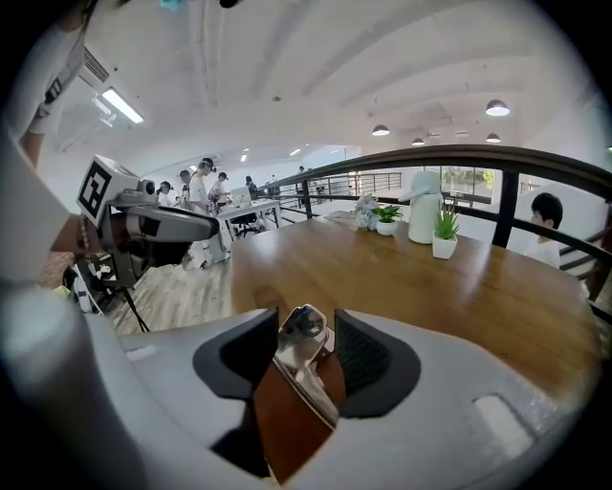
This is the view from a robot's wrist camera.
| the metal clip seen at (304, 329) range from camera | 14.3 cm |
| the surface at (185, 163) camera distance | 284.2 cm |
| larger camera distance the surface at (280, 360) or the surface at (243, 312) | the surface at (243, 312) |
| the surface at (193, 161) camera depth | 290.6 cm |
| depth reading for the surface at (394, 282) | 22.7 cm |
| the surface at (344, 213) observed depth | 72.2 cm |
